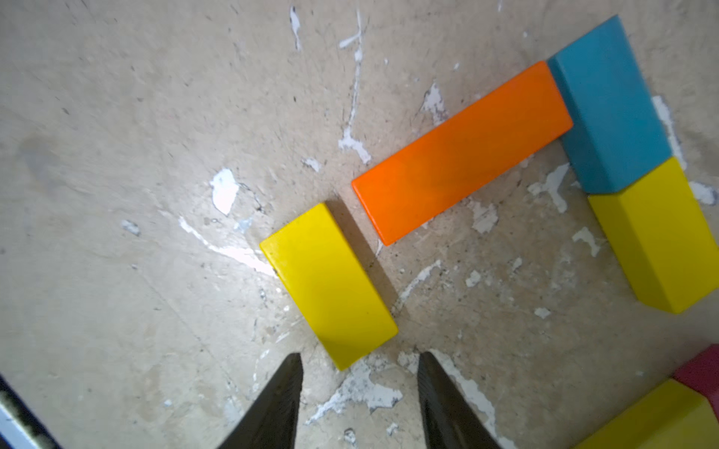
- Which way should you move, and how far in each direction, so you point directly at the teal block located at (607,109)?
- 0.100 metres to the right / 0.081 metres up.
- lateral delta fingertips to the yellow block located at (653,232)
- 0.126 metres to the right.
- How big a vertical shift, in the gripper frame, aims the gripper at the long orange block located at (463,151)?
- 0.067 metres up.
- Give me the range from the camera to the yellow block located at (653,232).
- ~0.108 metres.
